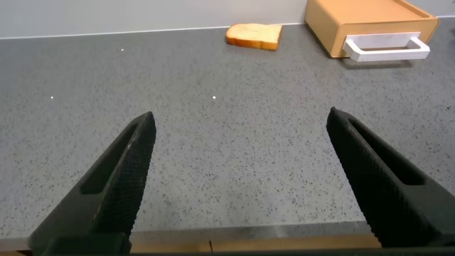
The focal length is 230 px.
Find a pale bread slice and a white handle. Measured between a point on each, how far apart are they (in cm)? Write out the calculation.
Pale bread slice: at (252, 35), depth ~ 57.4 cm
White handle: at (370, 41), depth ~ 49.1 cm
Offset in the image plane ~ 25.0 cm
Depth offset = 57.4 - 49.1 = 8.3 cm
Straight-line distance = sqrt(offset in the image plane**2 + depth offset**2) = sqrt(25.0**2 + 8.3**2) = 26.3 cm
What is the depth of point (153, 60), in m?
0.544
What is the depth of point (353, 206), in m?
0.296
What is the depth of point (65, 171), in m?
0.345
